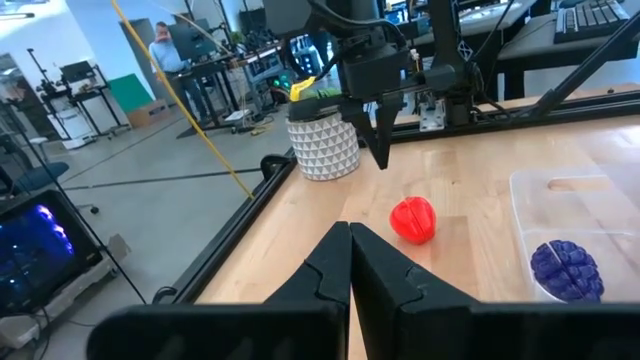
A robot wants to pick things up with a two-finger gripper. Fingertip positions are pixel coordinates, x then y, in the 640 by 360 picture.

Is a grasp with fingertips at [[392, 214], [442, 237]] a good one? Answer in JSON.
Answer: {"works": true}

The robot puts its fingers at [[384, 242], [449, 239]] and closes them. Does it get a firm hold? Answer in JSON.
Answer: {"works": false, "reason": "slips"}

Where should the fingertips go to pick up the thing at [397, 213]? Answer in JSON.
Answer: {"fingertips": [[383, 228], [444, 221]]}

